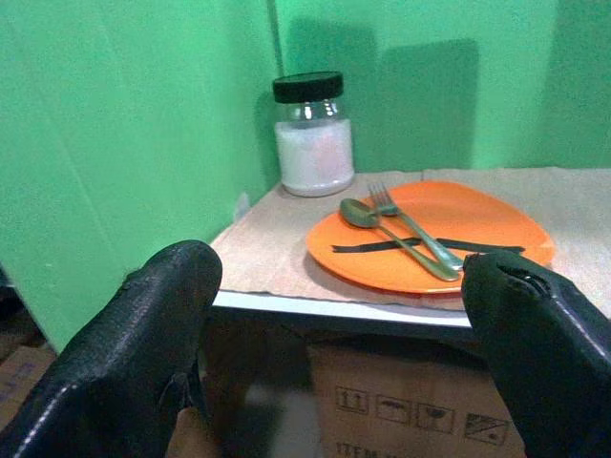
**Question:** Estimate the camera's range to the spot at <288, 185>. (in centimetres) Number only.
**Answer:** 57.2

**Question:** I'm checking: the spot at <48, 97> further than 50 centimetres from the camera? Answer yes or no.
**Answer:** no

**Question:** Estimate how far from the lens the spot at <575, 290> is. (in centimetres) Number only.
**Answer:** 7.2

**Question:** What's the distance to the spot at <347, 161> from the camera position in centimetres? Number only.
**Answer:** 57.8

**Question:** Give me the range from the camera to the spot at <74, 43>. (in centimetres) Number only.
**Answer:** 29.8

